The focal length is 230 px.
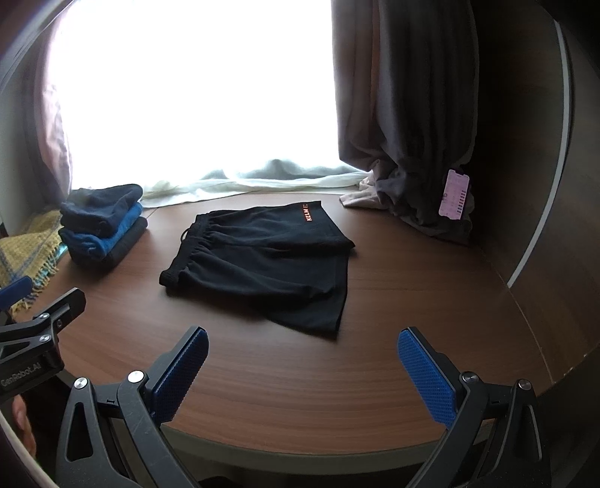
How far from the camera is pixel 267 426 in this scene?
0.670 feet

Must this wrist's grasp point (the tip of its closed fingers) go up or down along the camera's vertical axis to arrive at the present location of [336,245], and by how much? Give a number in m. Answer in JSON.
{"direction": "up", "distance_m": 0.056}

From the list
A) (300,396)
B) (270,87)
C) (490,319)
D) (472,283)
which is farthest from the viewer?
(270,87)

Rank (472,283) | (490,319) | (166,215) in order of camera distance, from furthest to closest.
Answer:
(166,215)
(472,283)
(490,319)

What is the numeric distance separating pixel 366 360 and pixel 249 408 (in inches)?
6.25

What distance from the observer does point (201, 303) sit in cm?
34.4

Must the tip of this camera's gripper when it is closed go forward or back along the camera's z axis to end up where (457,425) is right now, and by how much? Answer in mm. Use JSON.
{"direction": "back", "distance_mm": 87}

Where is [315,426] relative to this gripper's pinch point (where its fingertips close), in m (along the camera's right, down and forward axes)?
(0.014, 0.152, 0.076)

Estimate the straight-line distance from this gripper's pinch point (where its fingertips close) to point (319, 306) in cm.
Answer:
21.6

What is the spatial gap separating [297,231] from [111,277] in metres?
0.431

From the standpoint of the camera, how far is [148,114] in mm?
520

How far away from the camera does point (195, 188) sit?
69.4 centimetres

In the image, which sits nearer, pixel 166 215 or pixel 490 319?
pixel 490 319

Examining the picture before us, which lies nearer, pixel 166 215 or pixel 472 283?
pixel 472 283

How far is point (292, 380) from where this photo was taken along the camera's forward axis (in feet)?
0.827

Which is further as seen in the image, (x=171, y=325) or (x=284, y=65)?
(x=284, y=65)

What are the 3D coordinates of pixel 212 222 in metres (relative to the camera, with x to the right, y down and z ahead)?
(-0.206, -0.078, 0.504)

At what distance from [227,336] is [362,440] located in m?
0.223

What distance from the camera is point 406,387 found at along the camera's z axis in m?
0.234

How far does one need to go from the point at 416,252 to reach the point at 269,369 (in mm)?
373

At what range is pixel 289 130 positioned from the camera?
0.633m

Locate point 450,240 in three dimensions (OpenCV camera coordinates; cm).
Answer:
(36.2, -3.8, 48.0)

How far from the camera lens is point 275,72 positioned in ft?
1.615

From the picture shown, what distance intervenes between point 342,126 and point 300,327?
0.467 meters

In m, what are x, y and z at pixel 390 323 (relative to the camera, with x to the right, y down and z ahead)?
(0.131, 0.100, 0.316)

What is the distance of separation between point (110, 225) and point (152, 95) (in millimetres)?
465

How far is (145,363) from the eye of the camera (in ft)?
0.812
